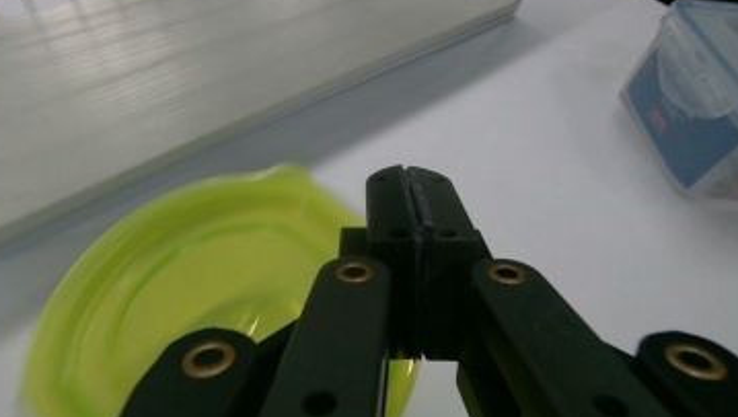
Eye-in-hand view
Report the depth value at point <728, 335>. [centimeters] Approximately 21.9cm
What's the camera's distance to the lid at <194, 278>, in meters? Approximately 0.190m
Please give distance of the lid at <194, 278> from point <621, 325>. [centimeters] Approximately 20.1cm
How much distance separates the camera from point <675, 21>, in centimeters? Approximately 27.1cm
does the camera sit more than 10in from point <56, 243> No
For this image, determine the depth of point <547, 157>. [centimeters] Approximately 28.0cm
